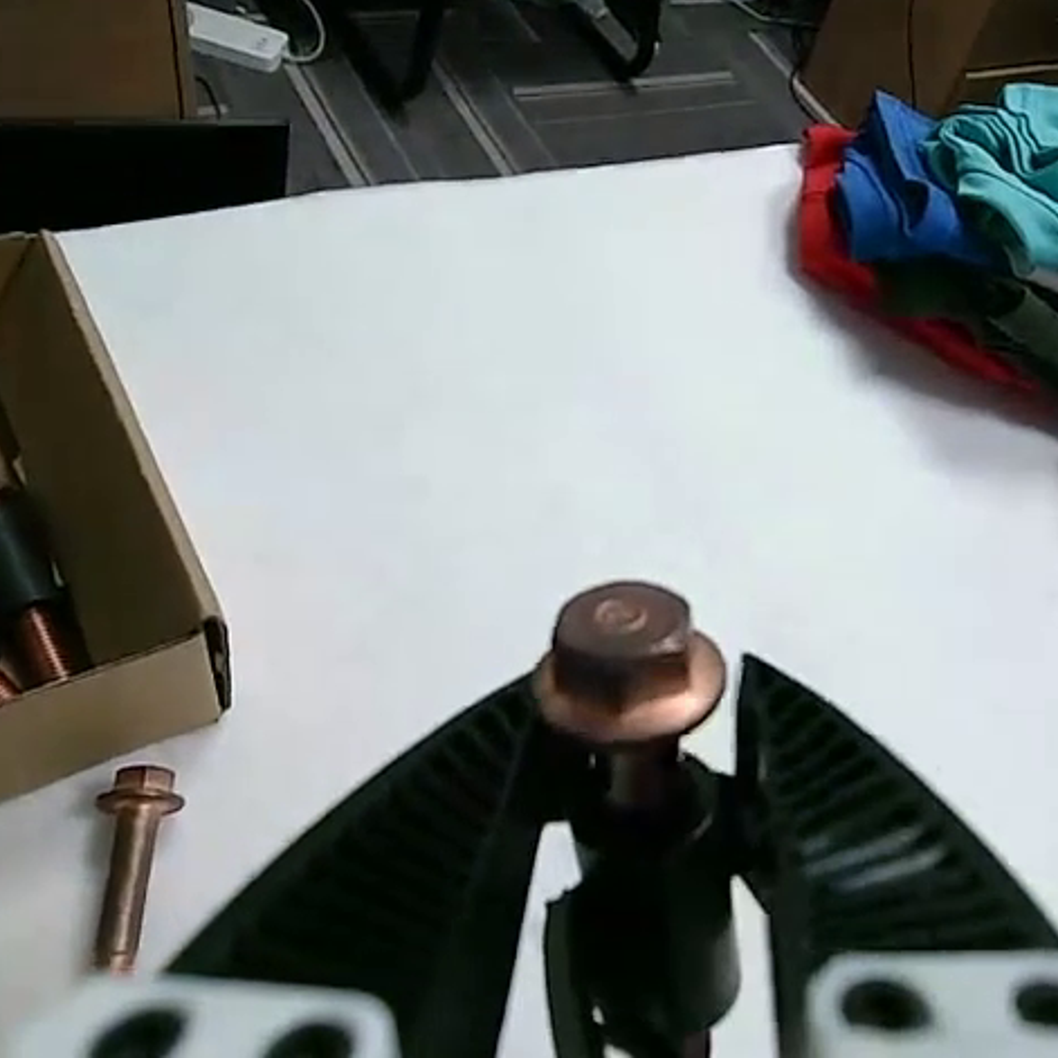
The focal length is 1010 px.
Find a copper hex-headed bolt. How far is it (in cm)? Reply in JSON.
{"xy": [142, 798], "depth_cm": 26.6}
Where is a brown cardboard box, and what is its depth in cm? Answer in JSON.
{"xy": [28, 396], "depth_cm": 32.0}
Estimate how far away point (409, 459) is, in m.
0.370
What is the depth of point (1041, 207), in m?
0.396
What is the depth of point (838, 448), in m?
0.419
